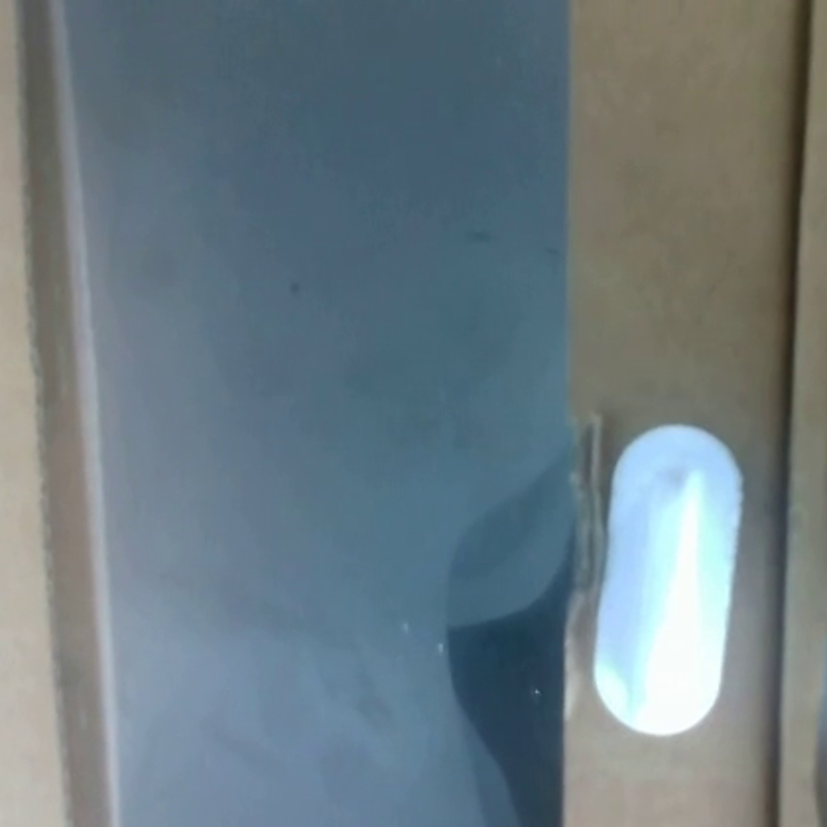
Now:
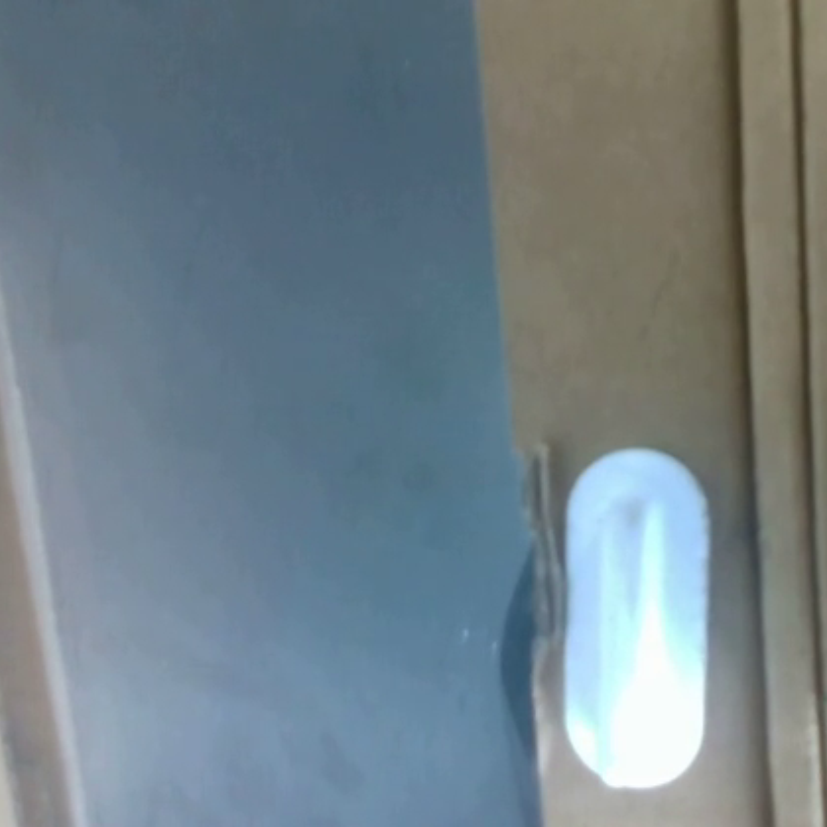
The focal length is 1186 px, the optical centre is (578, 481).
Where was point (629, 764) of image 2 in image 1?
[648, 713]
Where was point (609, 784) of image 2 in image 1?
[629, 730]
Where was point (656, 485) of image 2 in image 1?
[698, 459]
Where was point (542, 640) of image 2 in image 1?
[579, 595]
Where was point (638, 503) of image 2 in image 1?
[680, 474]
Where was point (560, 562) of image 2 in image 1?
[603, 523]
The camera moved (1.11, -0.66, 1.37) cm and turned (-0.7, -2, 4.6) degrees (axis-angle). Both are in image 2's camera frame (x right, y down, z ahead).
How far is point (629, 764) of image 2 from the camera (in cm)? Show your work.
In image 1: (648, 713)
Lens distortion: small
Corrected for the turn = (648, 713) rotated by (0.7, 2, -4.6) degrees = (707, 691)
Disparity in x = 707 - 629 = 78 px
Pixels from centre = 707 - 578 = 129 px
Depth = (focal length * move right - pixels from centre * move ahead) / disparity = (1186 * 1.11 - 129 * 1.37) / 78 = (1316.46 - 176.73) / 78 = 1139.73 / 78 = 14.6 cm
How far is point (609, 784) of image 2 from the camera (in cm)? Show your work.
In image 1: (629, 730)
Lens distortion: small
Corrected for the turn = (629, 730) rotated by (0.7, 2, -4.6) degrees = (690, 709)
Disparity in x = 690 - 609 = 81 px
Pixels from centre = 690 - 578 = 112 px
Depth = (focal length * move right - pixels from centre * move ahead) / disparity = (1186 * 1.11 - 112 * 1.37) / 81 = (1316.46 - 153.44) / 81 = 1163.02 / 81 = 14.4 cm
